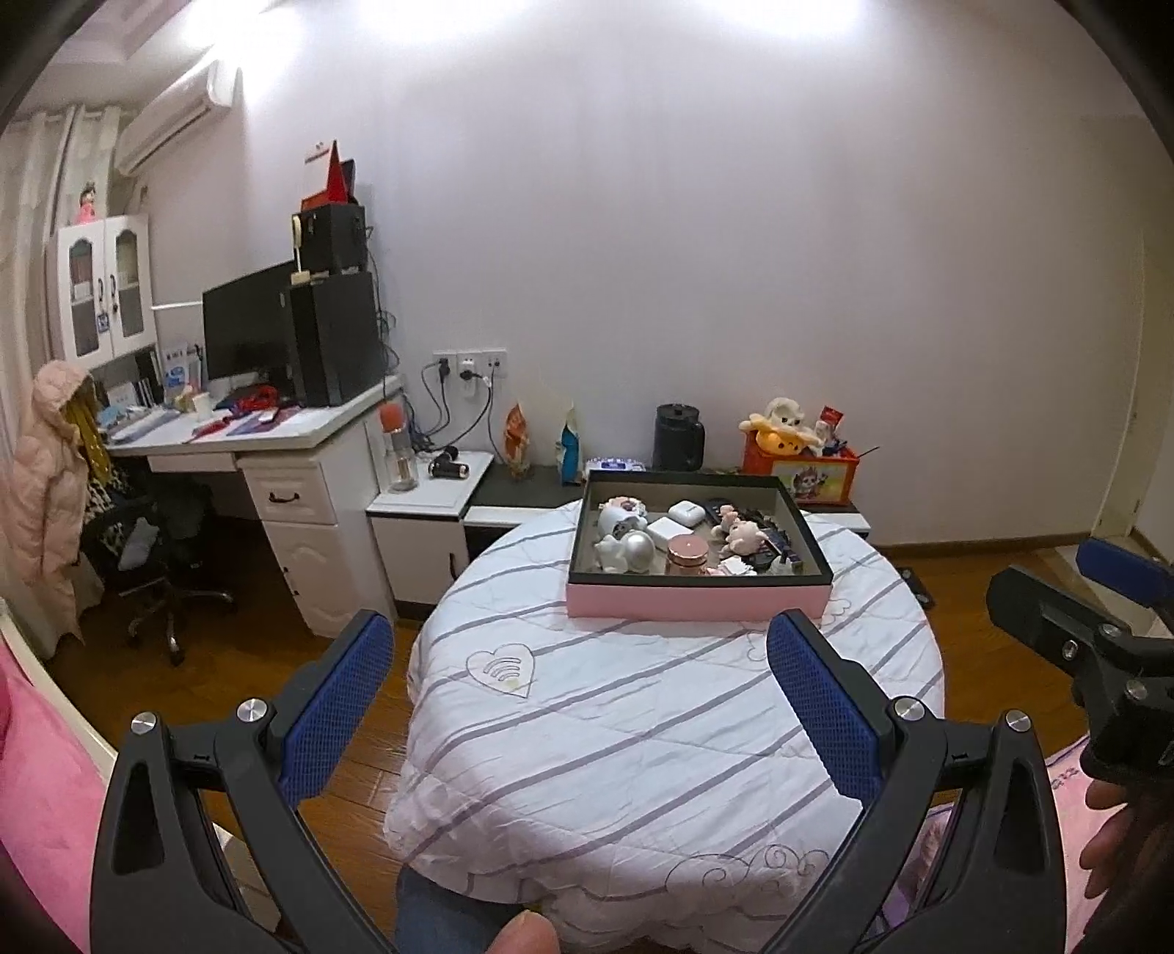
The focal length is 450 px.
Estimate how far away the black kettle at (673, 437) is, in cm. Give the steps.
Physical size ≈ 15.4 cm
Opposite edges: (654, 436), (705, 439)
Size in the image = √((705 − 654)² + (439 − 436)²) = 51 px
Distance from the camera = focal length × physical size ÷ size in the image = 450 × 15.4 ÷ 51 = 135.9 cm
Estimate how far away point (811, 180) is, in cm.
102.8
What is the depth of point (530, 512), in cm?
125.6
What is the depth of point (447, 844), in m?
0.293
